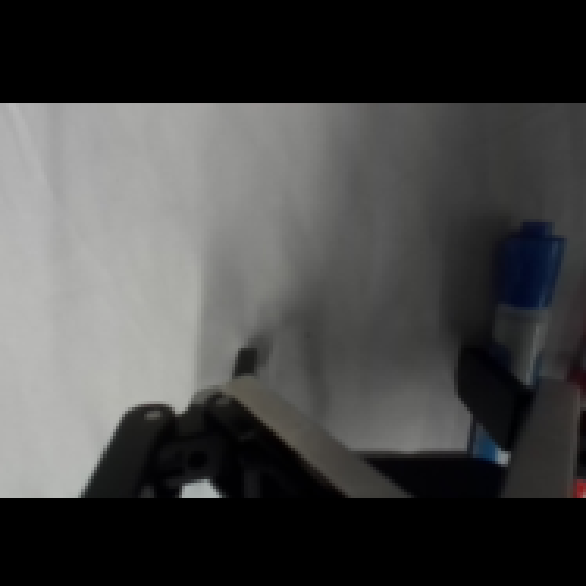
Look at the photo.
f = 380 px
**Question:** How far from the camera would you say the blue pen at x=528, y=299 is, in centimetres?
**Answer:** Approx. 13.3 centimetres

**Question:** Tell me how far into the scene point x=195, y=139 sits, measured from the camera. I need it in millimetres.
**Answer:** Approx. 140 millimetres

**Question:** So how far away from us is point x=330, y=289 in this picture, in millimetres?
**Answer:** Approx. 148 millimetres

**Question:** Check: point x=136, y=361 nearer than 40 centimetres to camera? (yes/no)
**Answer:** Yes

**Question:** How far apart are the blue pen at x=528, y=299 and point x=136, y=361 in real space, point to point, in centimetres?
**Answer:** Approx. 15.5 centimetres

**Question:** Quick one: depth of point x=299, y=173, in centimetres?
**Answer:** Approx. 14.0 centimetres

